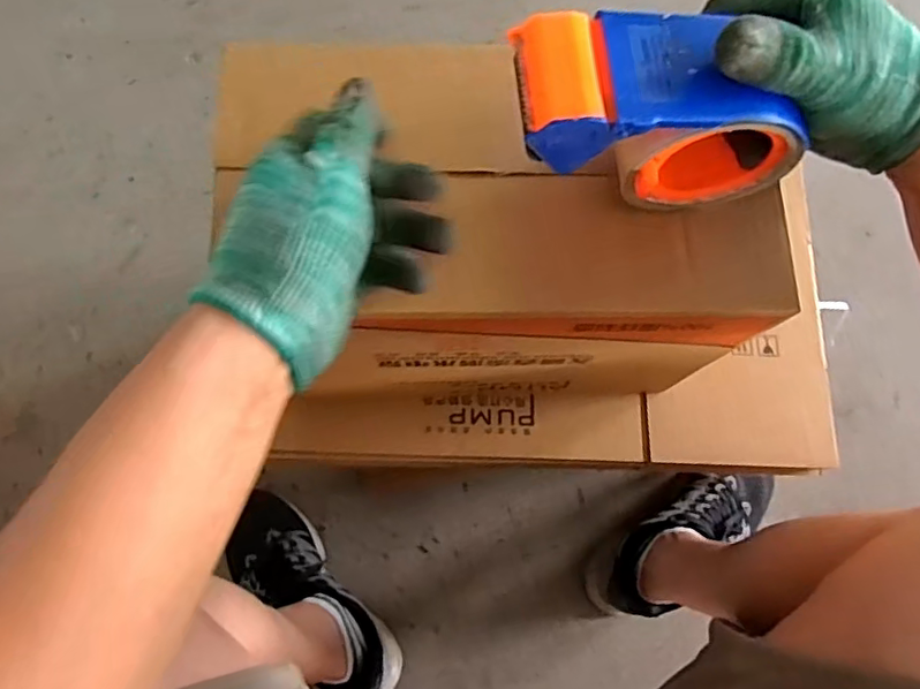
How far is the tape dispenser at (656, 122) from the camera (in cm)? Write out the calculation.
Edges: (520, 116), (804, 118)
True span ≈ 13.9 cm
Apparent span = √((804 - 520)² + (118 - 116)²) = 284 px
Focal length ≈ 640 px
Depth = focal length × true span / apparent span = 640 × 13.9 / 284 = 31.3 cm
